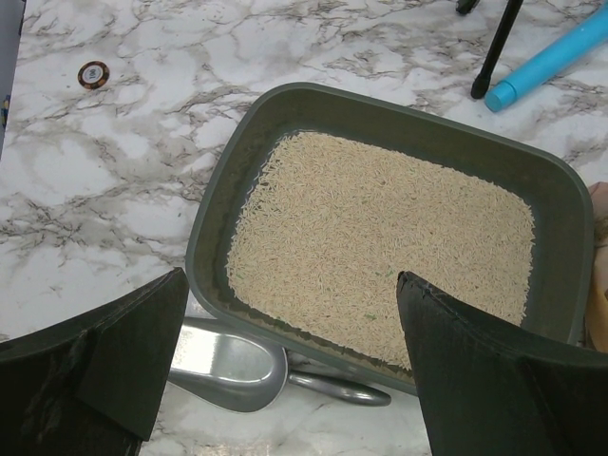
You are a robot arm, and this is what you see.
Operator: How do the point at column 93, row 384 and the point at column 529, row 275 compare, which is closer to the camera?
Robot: The point at column 93, row 384.
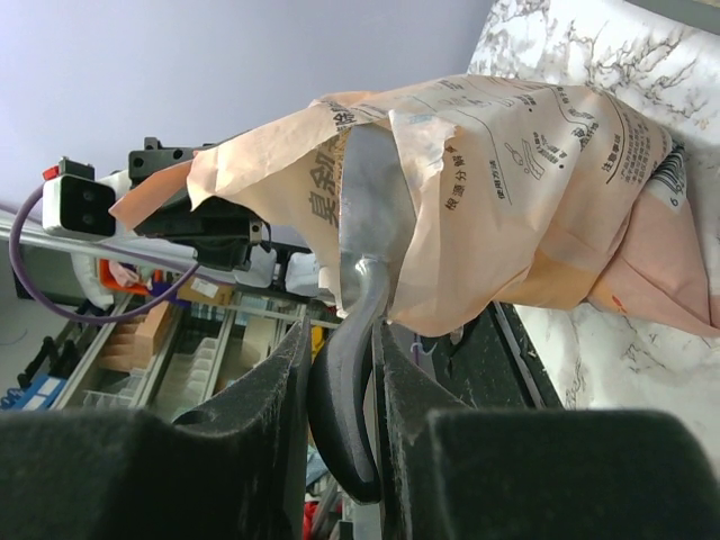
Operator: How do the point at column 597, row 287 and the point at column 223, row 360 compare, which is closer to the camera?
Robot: The point at column 597, row 287.
